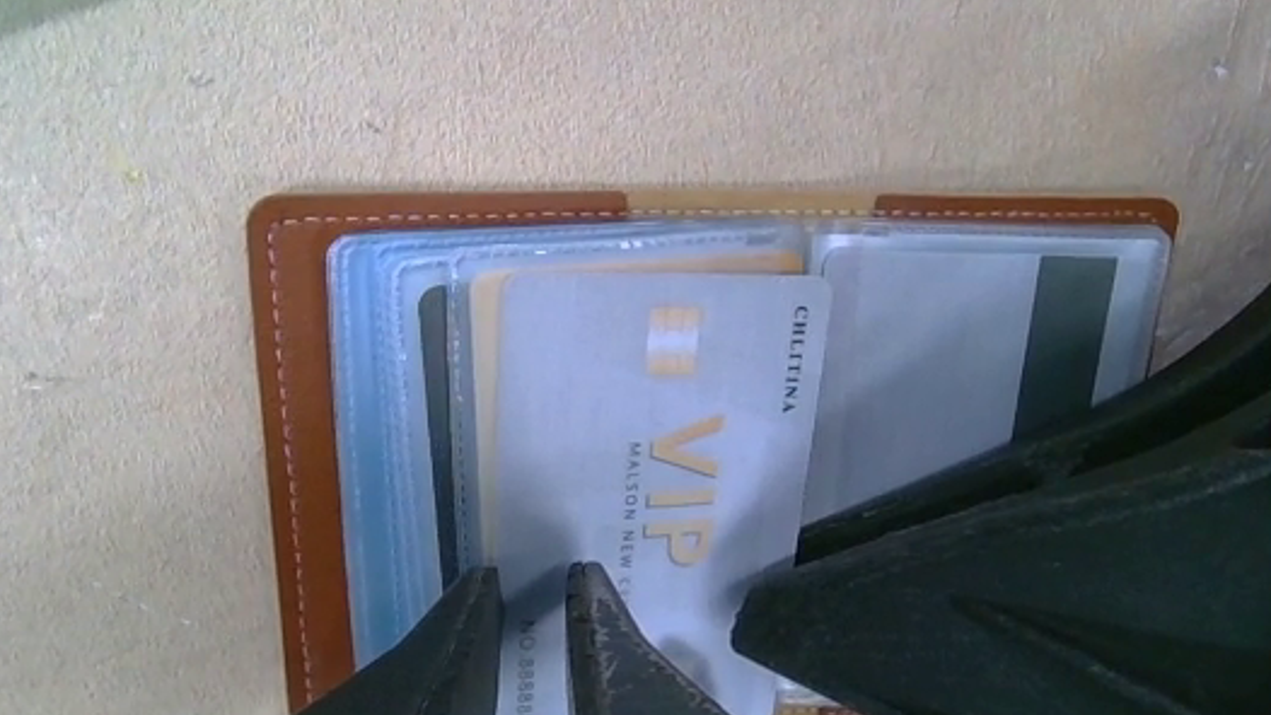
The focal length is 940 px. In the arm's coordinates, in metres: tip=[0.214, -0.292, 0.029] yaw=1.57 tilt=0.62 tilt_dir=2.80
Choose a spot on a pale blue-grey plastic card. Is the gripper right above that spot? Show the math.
Pale blue-grey plastic card: pixel (646, 445)
Where the gripper would land: (530, 578)
Error right in the image ≈ 0.019 m
Error up in the image ≈ 0.020 m
Image right, in the arm's axes = (cos(yaw), sin(yaw)) = (cos(1.57), sin(1.57)) = (0.001, 1.000)
Image up, in the arm's axes = (-sin(yaw), cos(yaw)) = (-1.000, 0.001)
Move = error right · image right + error up · image up = 0.019 · (0.001, 1.000) + 0.020 · (-1.000, 0.001) = (-0.020, 0.019) m
Target = tip + move = (0.214, -0.292) + (-0.020, 0.019) = (0.194, -0.273) m
Length of the move = √((-0.020)² + 0.019²) = 0.028 m
Lined up (within 0.02 m)? 0.028 ≥ 0.02, so no
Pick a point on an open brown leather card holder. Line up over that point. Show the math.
Open brown leather card holder: pixel (296, 445)
Where the gripper would land: (530, 578)
Error right in the image ≈ -0.035 m
Error up in the image ≈ 0.020 m
Image right, in the arm's axes = (cos(yaw), sin(yaw)) = (cos(1.57), sin(1.57)) = (0.001, 1.000)
Image up, in the arm's axes = (-sin(yaw), cos(yaw)) = (-1.000, 0.001)
Move = error right · image right + error up · image up = -0.035 · (0.001, 1.000) + 0.020 · (-1.000, 0.001) = (-0.020, -0.035) m
Target = tip + move = (0.214, -0.292) + (-0.020, -0.035) = (0.194, -0.327) m
Length of the move = √((-0.020)² + (-0.035)²) = 0.040 m
Lined up to begin with (within 0.02 m)? 0.040 ≥ 0.02, so no
